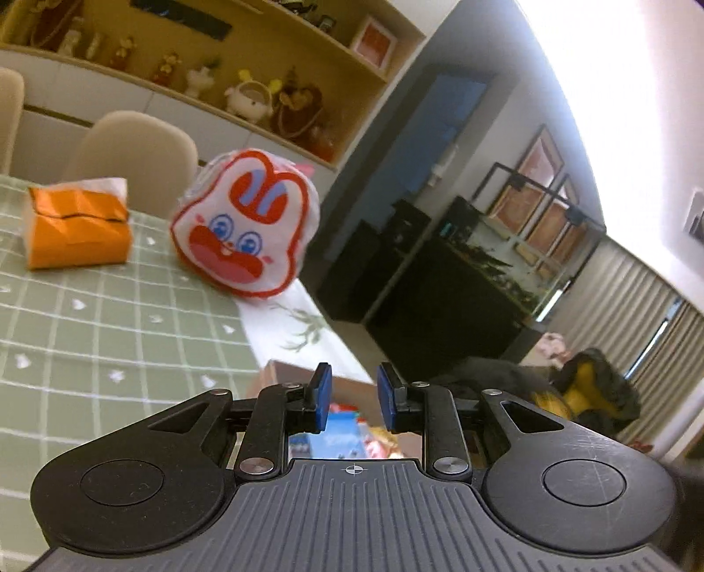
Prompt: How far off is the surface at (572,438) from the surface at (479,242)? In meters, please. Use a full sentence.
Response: distance from the surface at (479,242) to the surface at (572,438) is roughly 2.317 meters

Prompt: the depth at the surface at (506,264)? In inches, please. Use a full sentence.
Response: Looking through the camera, the surface at (506,264) is about 80.1 inches away.

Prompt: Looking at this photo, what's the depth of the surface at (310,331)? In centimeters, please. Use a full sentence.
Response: In this image, the depth of the surface at (310,331) is roughly 51.1 centimeters.

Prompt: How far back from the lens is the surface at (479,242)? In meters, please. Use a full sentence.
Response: The surface at (479,242) is at a depth of 2.186 meters.

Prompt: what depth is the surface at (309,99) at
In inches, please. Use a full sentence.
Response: The estimated depth of the surface at (309,99) from the camera is 53.6 inches.

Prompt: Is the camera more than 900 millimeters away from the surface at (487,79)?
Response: yep

